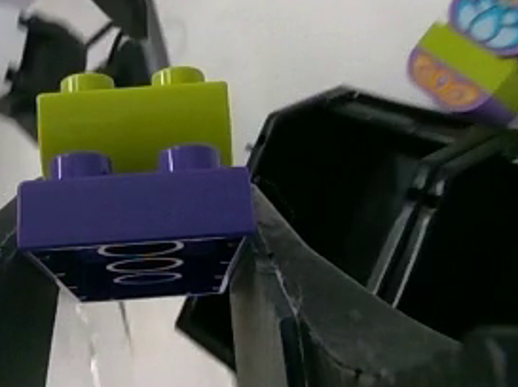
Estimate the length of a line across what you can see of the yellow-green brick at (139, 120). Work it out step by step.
Physical span ≈ 3.1 cm
Endpoints: (36, 128), (229, 114)
Apparent span = √((229 - 36)² + (128 - 114)²) = 194 px
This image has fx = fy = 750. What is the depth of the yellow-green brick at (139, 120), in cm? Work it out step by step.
Depth = focal length · physical span / apparent span = 750 · 3.1 / 194 = 12.0 cm
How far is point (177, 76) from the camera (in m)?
0.127
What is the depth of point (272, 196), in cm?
45.4
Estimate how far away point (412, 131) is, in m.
0.413
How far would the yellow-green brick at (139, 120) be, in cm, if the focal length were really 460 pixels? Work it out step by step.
Depth = focal length · physical span / apparent span = 460 · 3.1 / 194 = 7.4 cm
